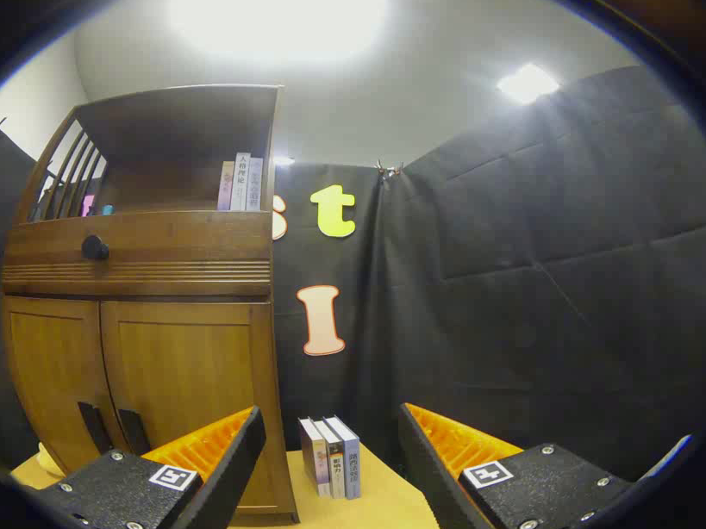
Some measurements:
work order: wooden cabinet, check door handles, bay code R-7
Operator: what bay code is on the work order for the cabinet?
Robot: R-7
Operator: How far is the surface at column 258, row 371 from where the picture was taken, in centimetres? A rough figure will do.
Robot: 38
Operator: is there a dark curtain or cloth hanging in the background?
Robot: yes, there is
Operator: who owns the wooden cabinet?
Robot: can't tell from the photo
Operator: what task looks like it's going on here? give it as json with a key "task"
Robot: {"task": "possibly moving books between the table and the cabinet shelf"}
